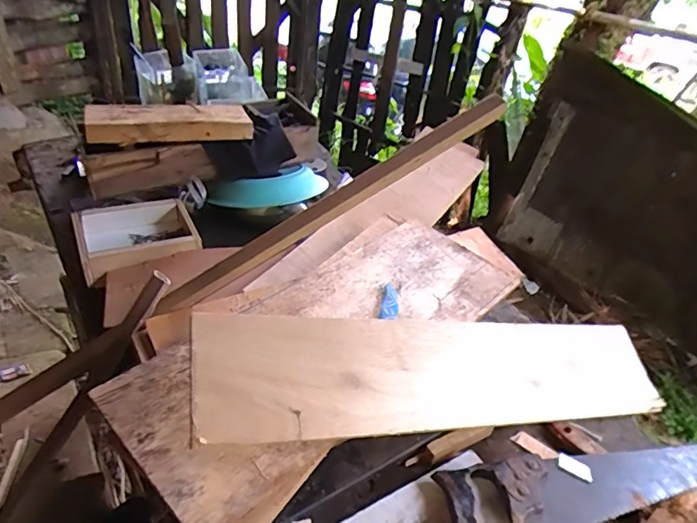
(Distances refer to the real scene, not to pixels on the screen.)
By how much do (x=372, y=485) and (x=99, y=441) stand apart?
1.304m

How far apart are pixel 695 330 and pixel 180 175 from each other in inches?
84.81

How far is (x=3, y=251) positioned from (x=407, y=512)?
7.876ft

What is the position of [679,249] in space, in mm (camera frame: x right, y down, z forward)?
(1409, -51, 2113)

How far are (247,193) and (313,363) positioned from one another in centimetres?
44.5

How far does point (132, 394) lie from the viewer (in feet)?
1.635

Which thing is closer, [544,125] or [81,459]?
[81,459]

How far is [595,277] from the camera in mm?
2370

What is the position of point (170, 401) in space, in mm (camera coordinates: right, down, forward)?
(-181, 142, 495)

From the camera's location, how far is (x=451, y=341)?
1.977 feet

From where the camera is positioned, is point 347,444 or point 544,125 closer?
point 347,444

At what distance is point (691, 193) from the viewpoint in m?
2.072

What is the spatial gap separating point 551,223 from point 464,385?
6.999 feet

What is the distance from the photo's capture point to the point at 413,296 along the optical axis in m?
0.676

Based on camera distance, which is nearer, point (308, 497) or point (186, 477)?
point (186, 477)

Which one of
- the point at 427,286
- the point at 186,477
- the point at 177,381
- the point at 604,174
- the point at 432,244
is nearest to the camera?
the point at 186,477

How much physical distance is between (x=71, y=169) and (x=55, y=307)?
122.0 centimetres

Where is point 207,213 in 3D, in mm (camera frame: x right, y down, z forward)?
(-252, -87, 877)

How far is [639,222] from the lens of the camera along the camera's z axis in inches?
87.68

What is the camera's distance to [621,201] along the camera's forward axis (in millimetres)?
2272

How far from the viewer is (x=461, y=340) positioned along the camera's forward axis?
1.998ft

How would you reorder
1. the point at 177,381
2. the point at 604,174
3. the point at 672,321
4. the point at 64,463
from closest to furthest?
1. the point at 177,381
2. the point at 64,463
3. the point at 672,321
4. the point at 604,174

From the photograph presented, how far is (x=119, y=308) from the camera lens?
689 millimetres
